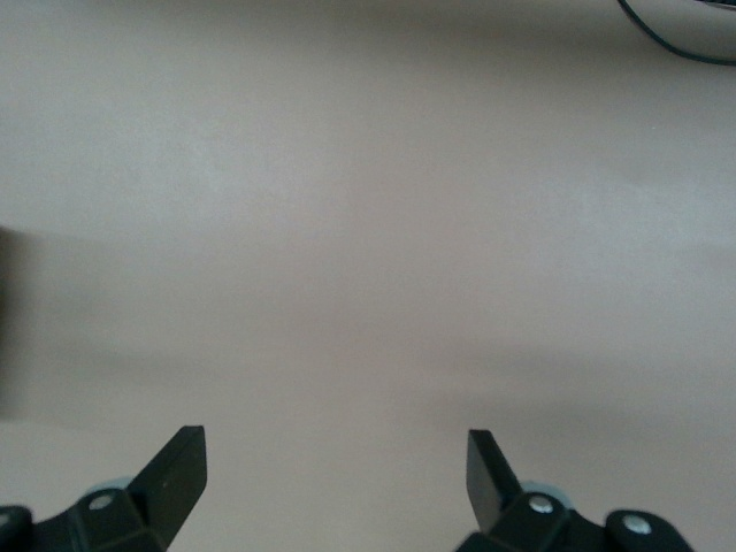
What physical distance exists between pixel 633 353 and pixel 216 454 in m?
0.545

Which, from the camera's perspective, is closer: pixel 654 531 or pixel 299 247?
pixel 654 531

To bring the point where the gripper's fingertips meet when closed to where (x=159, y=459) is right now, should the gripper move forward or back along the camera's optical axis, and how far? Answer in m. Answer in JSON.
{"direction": "back", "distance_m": 0.039}

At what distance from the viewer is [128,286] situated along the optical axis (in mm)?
559

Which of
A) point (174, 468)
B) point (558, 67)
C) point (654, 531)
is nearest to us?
point (654, 531)

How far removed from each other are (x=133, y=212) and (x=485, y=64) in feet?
1.540

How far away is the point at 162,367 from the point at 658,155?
672 millimetres

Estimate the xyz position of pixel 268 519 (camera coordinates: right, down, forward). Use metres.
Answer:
(-0.133, 0.314, 0.575)

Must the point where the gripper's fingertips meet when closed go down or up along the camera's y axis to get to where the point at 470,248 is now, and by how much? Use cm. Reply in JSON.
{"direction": "up", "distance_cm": 9.5}

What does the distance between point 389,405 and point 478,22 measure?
0.482 meters

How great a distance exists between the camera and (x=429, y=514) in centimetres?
57.1

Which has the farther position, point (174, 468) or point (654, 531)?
point (174, 468)

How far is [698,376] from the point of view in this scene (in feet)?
1.827

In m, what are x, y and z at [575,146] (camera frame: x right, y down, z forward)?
(0.250, -0.160, 0.540)

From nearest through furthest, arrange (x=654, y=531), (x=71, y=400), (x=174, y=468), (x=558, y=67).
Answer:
(x=654, y=531)
(x=174, y=468)
(x=558, y=67)
(x=71, y=400)

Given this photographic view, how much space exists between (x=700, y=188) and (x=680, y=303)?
0.144 meters

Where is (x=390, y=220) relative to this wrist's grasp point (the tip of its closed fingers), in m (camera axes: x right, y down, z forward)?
(0.035, -0.131, 0.385)

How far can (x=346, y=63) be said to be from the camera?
537 millimetres

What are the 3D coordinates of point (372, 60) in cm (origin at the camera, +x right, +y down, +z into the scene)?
(0.1, -26.3, 53.6)

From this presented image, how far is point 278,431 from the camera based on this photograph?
56.8cm

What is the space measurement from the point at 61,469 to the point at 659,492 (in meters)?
0.775

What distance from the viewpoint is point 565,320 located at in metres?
0.554

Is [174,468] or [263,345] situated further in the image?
[263,345]

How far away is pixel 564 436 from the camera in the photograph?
563mm

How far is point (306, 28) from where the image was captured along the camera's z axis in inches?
21.05

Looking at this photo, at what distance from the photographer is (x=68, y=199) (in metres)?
0.553

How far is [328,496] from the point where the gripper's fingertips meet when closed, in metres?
0.467
